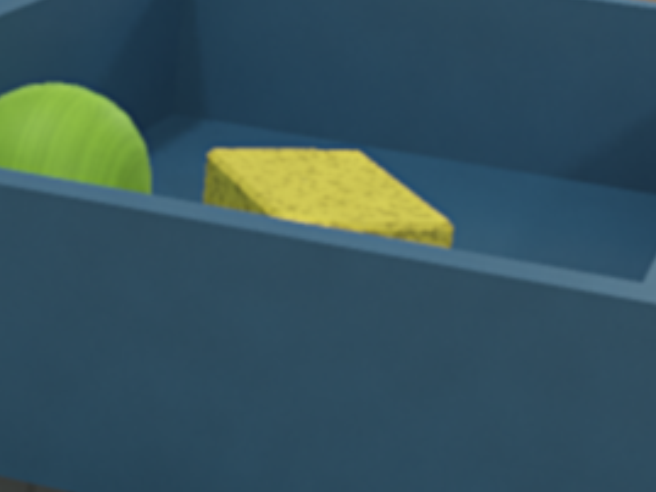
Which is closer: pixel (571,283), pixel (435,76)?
Pixel (571,283)
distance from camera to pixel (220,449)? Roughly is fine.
Roughly 0.53 metres
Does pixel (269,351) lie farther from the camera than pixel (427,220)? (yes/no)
No
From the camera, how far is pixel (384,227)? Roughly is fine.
Roughly 0.69 metres
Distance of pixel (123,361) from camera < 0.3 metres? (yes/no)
No
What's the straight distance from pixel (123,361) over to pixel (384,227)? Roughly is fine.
Roughly 0.17 metres
